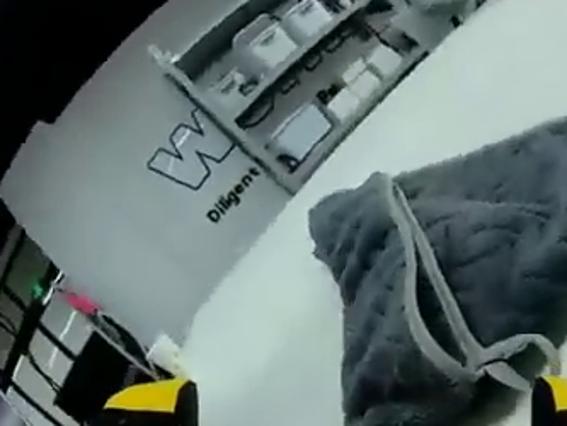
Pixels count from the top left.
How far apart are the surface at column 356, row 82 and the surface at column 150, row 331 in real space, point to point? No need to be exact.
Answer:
2.5m
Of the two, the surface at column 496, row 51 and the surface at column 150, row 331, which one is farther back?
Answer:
the surface at column 150, row 331
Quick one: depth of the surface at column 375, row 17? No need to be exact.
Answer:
2.9m
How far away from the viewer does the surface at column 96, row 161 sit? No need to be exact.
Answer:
2.6m
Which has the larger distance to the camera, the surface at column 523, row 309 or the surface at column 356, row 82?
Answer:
the surface at column 356, row 82
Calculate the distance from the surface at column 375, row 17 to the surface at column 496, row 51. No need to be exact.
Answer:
2.8m
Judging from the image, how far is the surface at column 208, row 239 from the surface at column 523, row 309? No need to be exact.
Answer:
2.8m
